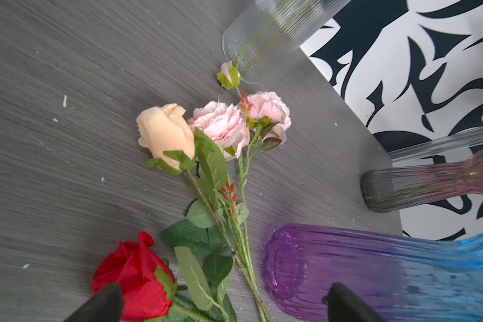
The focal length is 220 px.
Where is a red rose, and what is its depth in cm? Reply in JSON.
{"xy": [129, 267], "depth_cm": 14.5}
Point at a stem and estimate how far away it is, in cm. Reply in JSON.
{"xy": [178, 308], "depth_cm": 17.8}
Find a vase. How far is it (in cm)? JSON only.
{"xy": [395, 188], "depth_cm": 48.9}
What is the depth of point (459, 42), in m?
0.467
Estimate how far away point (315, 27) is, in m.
0.273
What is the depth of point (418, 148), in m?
0.745
